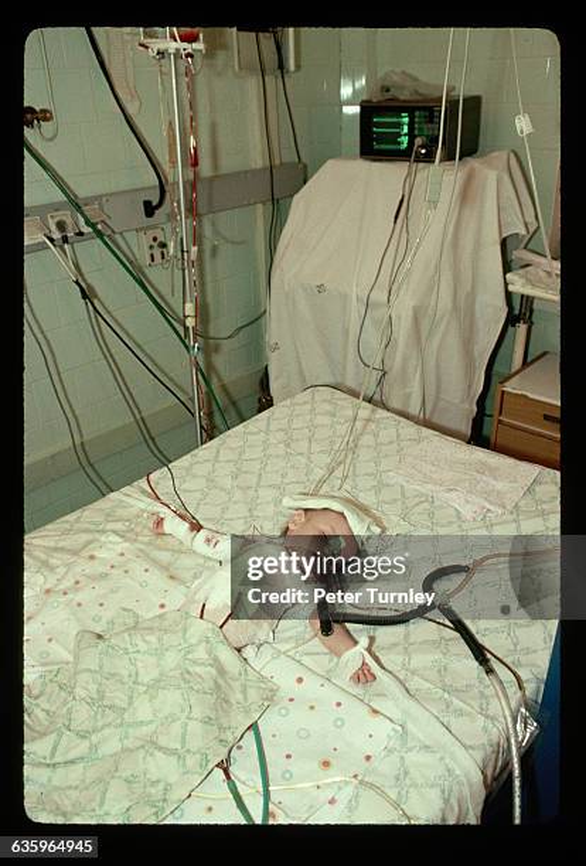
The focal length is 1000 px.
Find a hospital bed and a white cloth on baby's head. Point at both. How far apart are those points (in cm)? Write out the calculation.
Hospital bed: at (288, 667), depth ≈ 169.5 cm
White cloth on baby's head: at (343, 507), depth ≈ 193.1 cm
Gap across the image ≈ 27.4 cm
Depth gap = 193.1 - 169.5 = 23.6 cm
Straight-line distance = sqrt(gap across the image^2 + depth gap^2) = sqrt(27.4^2 + 23.6^2) = 36.2 cm
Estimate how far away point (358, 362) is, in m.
2.75
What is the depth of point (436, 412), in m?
2.75
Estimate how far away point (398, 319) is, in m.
2.59
